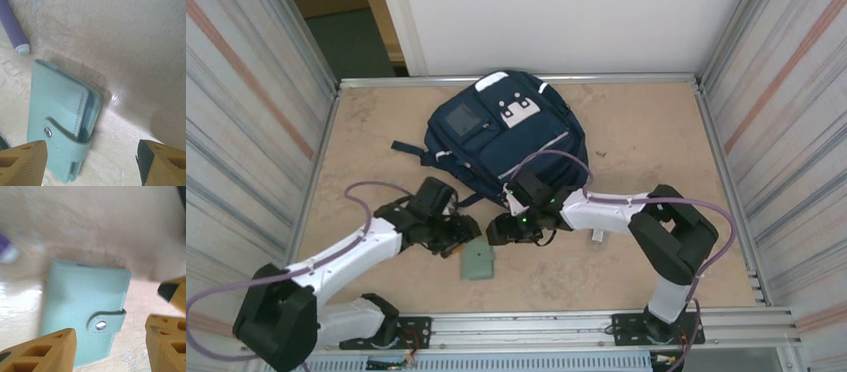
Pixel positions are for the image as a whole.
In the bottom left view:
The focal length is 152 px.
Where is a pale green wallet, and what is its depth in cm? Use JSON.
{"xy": [83, 302], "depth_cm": 12.6}
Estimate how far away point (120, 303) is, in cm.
14.9
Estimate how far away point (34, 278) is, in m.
0.118
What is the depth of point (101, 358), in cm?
16.8
